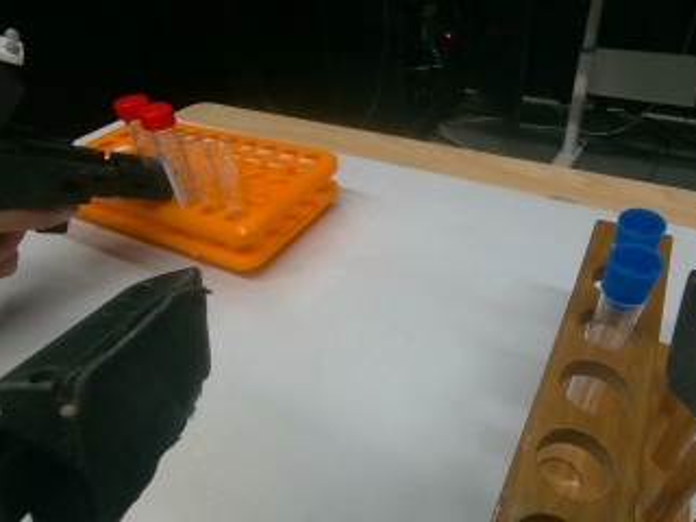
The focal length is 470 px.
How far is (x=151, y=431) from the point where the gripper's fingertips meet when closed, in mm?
64

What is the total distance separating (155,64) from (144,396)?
152.6 cm

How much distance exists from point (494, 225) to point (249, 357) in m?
0.215

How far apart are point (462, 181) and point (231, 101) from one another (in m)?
1.421

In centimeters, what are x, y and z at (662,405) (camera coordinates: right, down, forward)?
(15.3, 7.0, 21.6)

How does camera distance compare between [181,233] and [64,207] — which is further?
[181,233]

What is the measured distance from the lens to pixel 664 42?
1.501 metres

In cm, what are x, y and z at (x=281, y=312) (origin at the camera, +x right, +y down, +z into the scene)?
(-4.4, 3.4, 32.5)

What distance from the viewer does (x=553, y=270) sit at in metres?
0.324

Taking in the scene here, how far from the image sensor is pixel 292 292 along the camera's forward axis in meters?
0.339

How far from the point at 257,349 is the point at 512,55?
5.182 feet

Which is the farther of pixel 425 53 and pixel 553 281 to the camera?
pixel 425 53

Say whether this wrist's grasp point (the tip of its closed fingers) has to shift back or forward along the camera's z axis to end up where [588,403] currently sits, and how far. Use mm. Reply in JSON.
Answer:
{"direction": "forward", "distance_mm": 51}

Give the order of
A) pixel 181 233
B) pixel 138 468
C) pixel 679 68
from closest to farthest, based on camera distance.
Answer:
pixel 138 468
pixel 181 233
pixel 679 68

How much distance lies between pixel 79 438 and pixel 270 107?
5.830 feet

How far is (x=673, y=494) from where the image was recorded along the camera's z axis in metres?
0.160

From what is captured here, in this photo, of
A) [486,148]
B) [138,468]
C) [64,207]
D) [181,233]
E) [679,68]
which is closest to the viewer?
[138,468]

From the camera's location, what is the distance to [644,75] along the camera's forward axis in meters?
1.397

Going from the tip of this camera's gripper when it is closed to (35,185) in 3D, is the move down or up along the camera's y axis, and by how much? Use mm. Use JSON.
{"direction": "up", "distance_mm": 49}

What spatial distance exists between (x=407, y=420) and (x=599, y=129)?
1.912 metres

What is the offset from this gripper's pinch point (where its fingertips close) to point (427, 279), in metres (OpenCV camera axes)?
(0.039, 0.007, 0.222)

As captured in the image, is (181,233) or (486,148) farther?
(486,148)

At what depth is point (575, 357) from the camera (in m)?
0.164

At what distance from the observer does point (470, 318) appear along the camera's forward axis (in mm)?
299

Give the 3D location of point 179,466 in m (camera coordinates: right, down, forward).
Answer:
(-0.084, 0.104, 0.246)

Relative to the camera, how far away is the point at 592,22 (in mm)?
1357

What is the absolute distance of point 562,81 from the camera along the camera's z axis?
6.372 feet
